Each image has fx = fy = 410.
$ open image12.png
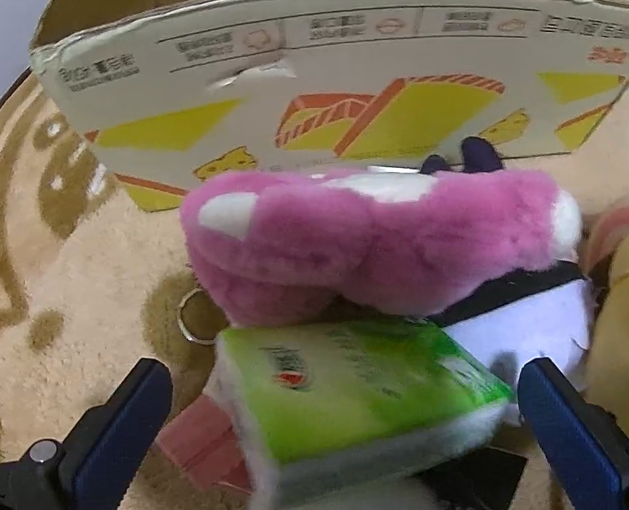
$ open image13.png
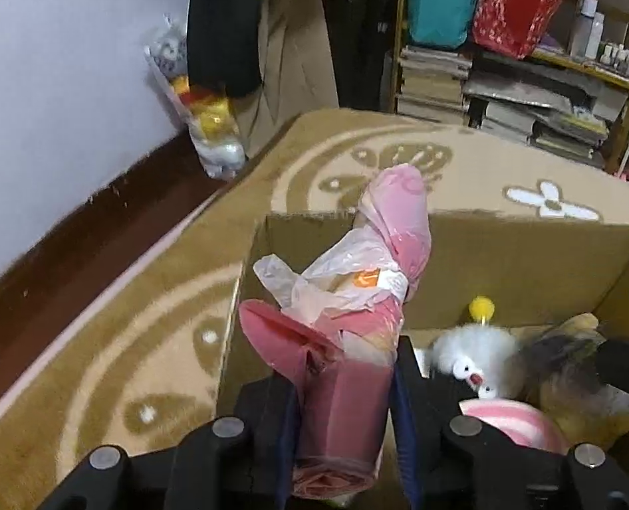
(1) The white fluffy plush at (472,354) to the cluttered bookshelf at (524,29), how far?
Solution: Around 890 mm, point to point.
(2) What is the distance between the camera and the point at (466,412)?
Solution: The point at (466,412) sits about 184 mm away.
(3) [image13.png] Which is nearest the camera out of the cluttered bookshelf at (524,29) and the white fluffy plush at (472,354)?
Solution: The white fluffy plush sits closer.
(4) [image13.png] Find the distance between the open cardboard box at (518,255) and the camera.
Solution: 210 mm from the camera.
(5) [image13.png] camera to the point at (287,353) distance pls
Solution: 97 mm or so.
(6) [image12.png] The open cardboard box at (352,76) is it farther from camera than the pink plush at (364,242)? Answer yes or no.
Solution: Yes
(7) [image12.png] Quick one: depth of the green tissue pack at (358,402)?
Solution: Somewhere near 93 mm.
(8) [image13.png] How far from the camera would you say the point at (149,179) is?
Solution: The depth is 1150 mm.
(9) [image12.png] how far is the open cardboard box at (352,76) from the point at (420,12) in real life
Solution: About 33 mm.
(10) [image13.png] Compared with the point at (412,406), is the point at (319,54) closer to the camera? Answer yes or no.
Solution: No
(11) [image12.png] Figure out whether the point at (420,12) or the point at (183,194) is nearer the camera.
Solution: The point at (420,12) is nearer the lens.
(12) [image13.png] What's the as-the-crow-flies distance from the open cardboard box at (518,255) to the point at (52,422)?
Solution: 334 mm
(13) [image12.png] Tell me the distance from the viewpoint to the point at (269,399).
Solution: Looks like 92 mm.
